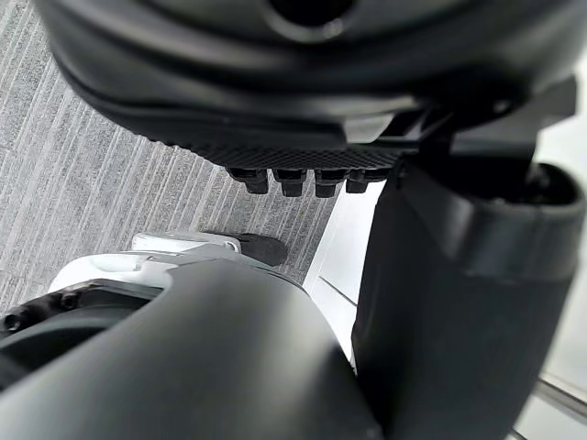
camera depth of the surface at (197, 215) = 23 in
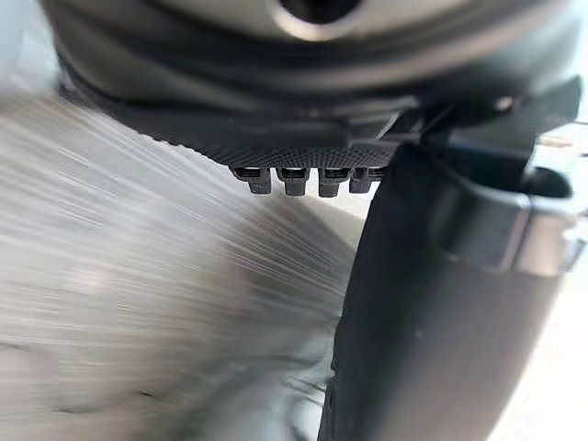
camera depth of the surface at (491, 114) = 2 in
